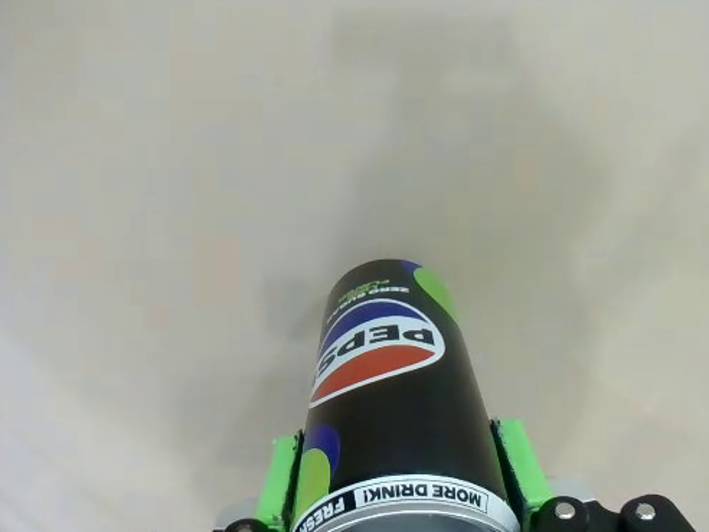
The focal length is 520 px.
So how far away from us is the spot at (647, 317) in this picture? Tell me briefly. Depth: 23.5 centimetres.
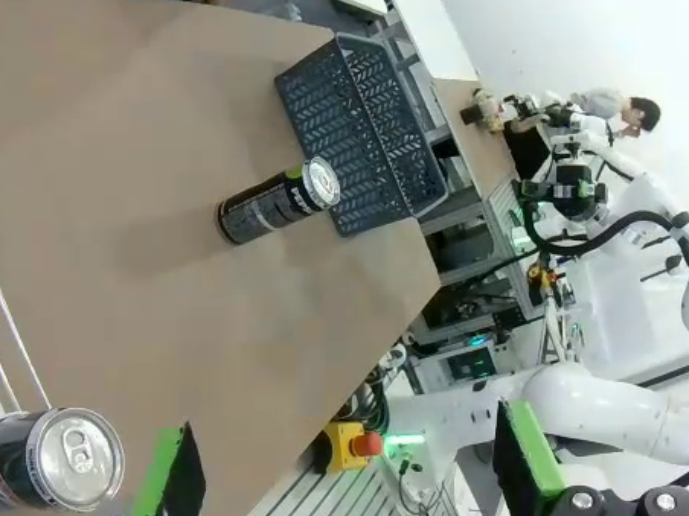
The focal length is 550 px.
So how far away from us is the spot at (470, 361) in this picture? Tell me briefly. Depth: 273.0 centimetres.
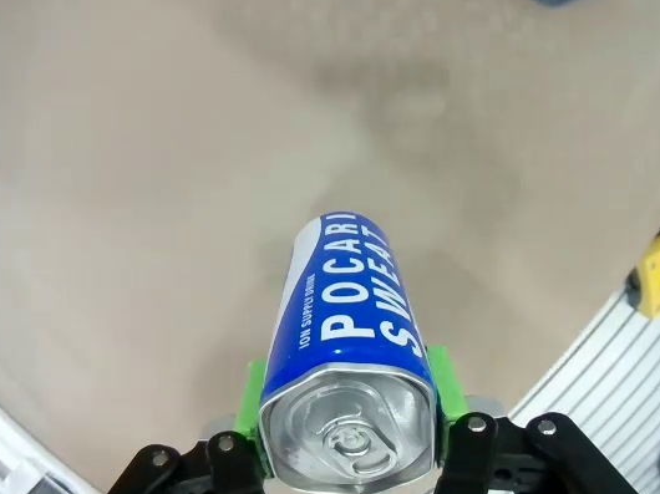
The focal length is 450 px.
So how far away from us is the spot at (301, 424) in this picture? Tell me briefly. Depth: 10.6 centimetres.
